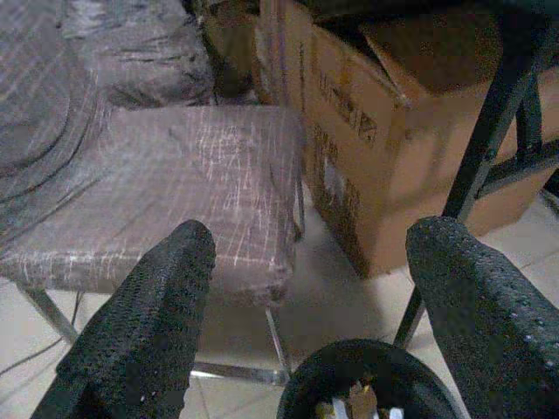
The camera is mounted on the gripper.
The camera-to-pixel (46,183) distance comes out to 54.0 cm.
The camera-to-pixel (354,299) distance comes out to 83.2 cm.
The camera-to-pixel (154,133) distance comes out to 62.4 cm.
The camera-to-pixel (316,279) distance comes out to 86.9 cm.
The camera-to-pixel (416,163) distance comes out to 58.4 cm.
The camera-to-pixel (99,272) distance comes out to 44.4 cm.
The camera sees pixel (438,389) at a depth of 48.3 cm.
